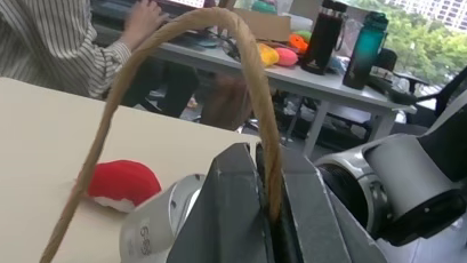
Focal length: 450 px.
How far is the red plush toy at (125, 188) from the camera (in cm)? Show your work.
True size ≈ 5.0 cm
Opposite edges: (118, 210), (134, 161)
Size in pixels = sqrt((134 - 118)^2 + (210 - 161)^2) = 52 px
Depth = focal length * true size / size in pixels = 450 * 5.0 / 52 = 43.3 cm
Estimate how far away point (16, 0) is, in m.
0.88
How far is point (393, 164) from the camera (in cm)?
33.1
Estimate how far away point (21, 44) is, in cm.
91.3
